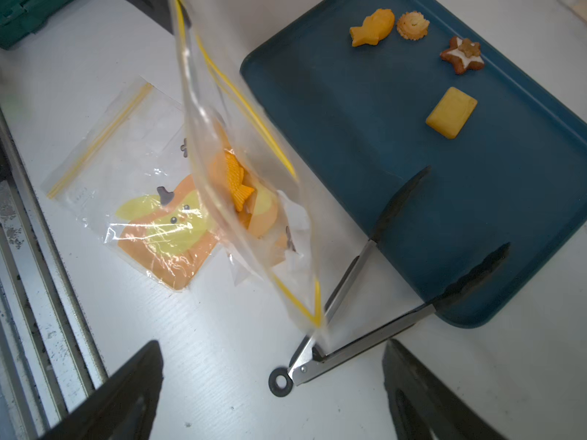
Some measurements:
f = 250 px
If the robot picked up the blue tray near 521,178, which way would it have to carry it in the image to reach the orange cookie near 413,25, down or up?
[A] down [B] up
B
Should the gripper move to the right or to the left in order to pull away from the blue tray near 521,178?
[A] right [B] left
B
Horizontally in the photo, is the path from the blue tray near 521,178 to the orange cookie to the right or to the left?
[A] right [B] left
B
